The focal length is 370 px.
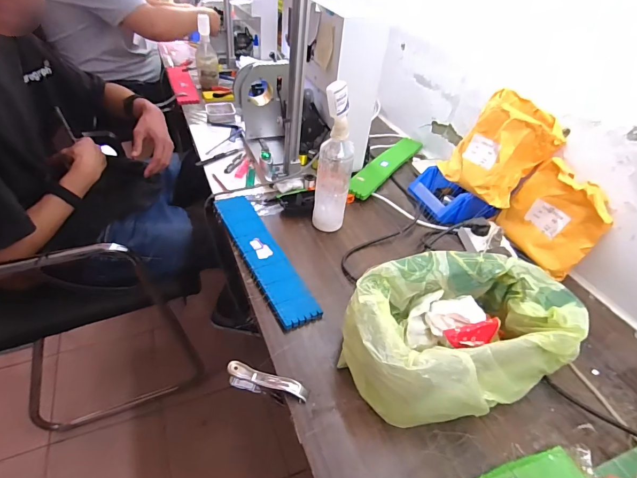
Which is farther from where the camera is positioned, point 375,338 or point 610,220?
point 610,220

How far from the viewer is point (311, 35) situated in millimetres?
763

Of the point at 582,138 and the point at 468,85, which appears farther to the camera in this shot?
the point at 468,85

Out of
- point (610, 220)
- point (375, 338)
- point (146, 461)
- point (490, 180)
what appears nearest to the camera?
point (375, 338)

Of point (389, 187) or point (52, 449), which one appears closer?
point (389, 187)

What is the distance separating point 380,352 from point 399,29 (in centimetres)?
93.0

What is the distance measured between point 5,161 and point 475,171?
0.856m

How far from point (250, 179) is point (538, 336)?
2.059ft

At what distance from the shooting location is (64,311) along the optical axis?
2.611 ft

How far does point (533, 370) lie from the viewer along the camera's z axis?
1.576 feet

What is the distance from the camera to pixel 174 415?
102.6 centimetres

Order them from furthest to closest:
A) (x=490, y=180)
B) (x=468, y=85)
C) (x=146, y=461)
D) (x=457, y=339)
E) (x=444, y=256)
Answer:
(x=146, y=461) > (x=468, y=85) > (x=490, y=180) > (x=444, y=256) > (x=457, y=339)

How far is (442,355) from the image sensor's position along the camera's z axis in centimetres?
43.0

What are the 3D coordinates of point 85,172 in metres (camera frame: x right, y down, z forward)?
(-0.476, -0.135, 0.737)

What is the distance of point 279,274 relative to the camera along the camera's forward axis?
61.8 cm

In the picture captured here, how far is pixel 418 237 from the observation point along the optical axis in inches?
29.20

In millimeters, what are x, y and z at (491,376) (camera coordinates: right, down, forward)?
(204, 163, 444)

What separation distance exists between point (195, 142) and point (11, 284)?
1.677 ft

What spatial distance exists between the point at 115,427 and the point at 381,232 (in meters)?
0.931

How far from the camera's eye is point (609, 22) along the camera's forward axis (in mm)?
610

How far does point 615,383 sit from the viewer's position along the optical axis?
1.789 ft

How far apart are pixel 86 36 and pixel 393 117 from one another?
3.294 feet

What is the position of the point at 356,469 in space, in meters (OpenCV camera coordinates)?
(0.043, 0.268, 0.425)
